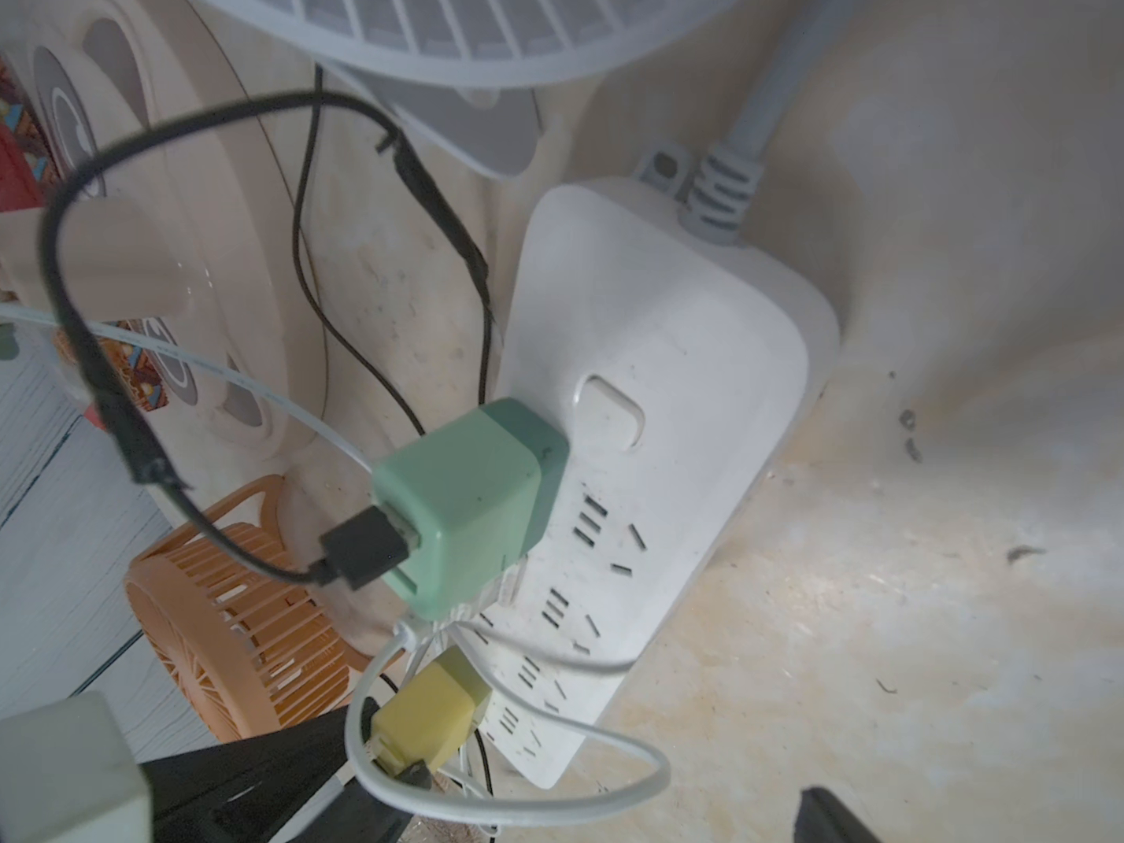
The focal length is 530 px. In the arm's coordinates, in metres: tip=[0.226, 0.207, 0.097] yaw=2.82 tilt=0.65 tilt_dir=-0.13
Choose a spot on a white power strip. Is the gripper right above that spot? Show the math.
White power strip: pixel (671, 342)
Spot straight below the gripper: (767, 537)
Error right in the picture ≈ -0.020 m
Error up in the picture ≈ 0.058 m
Picture right, in the arm's axes = (cos(yaw), sin(yaw)) = (cos(2.82), sin(2.82)) = (-0.949, 0.316)
Picture up, in the arm's axes = (-sin(yaw), cos(yaw)) = (-0.316, -0.949)
Move = error right · picture right + error up · picture up = -0.020 · (-0.949, 0.316) + 0.058 · (-0.316, -0.949) = (0.001, -0.061) m
Goal = tip + move = (0.226, 0.207) + (0.001, -0.061) = (0.227, 0.146) m
Length of the move = √(0.001² + (-0.061)²) = 0.061 m
Lined up (within 0.02 m)? 0.061 ≥ 0.02, so no
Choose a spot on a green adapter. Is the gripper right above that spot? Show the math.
Green adapter: pixel (467, 486)
Spot straight below the gripper: (767, 537)
Error right in the picture ≈ -0.052 m
Error up in the picture ≈ 0.028 m
Picture right, in the arm's axes = (cos(yaw), sin(yaw)) = (cos(2.82), sin(2.82)) = (-0.949, 0.316)
Picture up, in the arm's axes = (-sin(yaw), cos(yaw)) = (-0.316, -0.949)
Move = error right · picture right + error up · picture up = -0.052 · (-0.949, 0.316) + 0.028 · (-0.316, -0.949) = (0.040, -0.043) m
Goal = tip + move = (0.226, 0.207) + (0.040, -0.043) = (0.266, 0.164) m
Length of the move = √(0.040² + (-0.043)²) = 0.059 m
Lined up (within 0.02 m)? 0.059 ≥ 0.02, so no
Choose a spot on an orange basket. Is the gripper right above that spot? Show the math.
Orange basket: pixel (252, 650)
Spot straight below the gripper: (767, 537)
Error right in the picture ≈ -0.222 m
Error up in the picture ≈ -0.126 m
Picture right, in the arm's axes = (cos(yaw), sin(yaw)) = (cos(2.82), sin(2.82)) = (-0.949, 0.316)
Picture up, in the arm's axes = (-sin(yaw), cos(yaw)) = (-0.316, -0.949)
Move = error right · picture right + error up · picture up = -0.222 · (-0.949, 0.316) + (-0.126) · (-0.316, -0.949) = (0.250, 0.049) m
Goal = tip + move = (0.226, 0.207) + (0.250, 0.049) = (0.476, 0.256) m
Length of the move = √(0.250² + 0.049²) = 0.255 m
Lined up (within 0.02 m)? 0.255 ≥ 0.02, so no
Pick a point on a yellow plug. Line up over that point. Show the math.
Yellow plug: pixel (425, 722)
Spot straight below the gripper: (767, 537)
Error right in the picture ≈ -0.089 m
Error up in the picture ≈ -0.081 m
Picture right, in the arm's axes = (cos(yaw), sin(yaw)) = (cos(2.82), sin(2.82)) = (-0.949, 0.316)
Picture up, in the arm's axes = (-sin(yaw), cos(yaw)) = (-0.316, -0.949)
Move = error right · picture right + error up · picture up = -0.089 · (-0.949, 0.316) + (-0.081) · (-0.316, -0.949) = (0.110, 0.049) m
Goal = tip + move = (0.226, 0.207) + (0.110, 0.049) = (0.336, 0.256) m
Length of the move = √(0.110² + 0.049²) = 0.120 m
Already lined up (within 0.02 m)? 0.120 ≥ 0.02, so no
